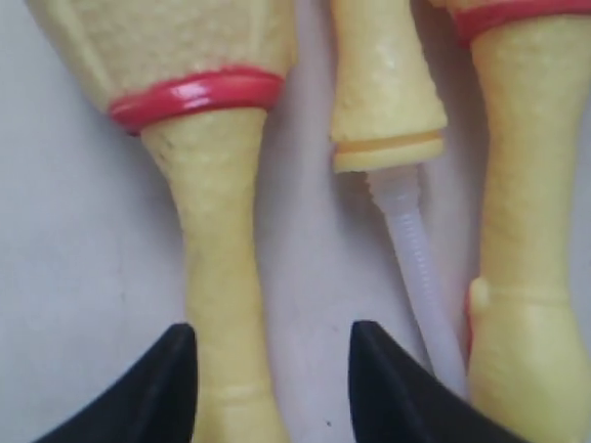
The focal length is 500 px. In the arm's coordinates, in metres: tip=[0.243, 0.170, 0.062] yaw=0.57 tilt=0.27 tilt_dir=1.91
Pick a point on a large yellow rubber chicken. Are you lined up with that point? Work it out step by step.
Large yellow rubber chicken: at (190, 72)
Going straight down, the gripper lands at: (262, 318)
Error right in the picture ~ -0.021 m
Error up in the picture ~ 0.071 m
Picture right, in the arm's axes = (cos(yaw), sin(yaw)) = (cos(0.57), sin(0.57)) = (0.842, 0.540)
Picture up, in the arm's axes = (-sin(yaw), cos(yaw)) = (-0.540, 0.842)
Move = error right * picture right + error up * picture up = -0.021 * (0.842, 0.540) + 0.071 * (-0.540, 0.842) = (-0.056, 0.048) m
Target = tip + move = (0.243, 0.170) + (-0.056, 0.048) = (0.187, 0.218) m
Distance to move = sqrt((-0.056)**2 + 0.048**2) = 0.074 m
Lined up (within 0.02 m)? 0.074 >= 0.02, so no
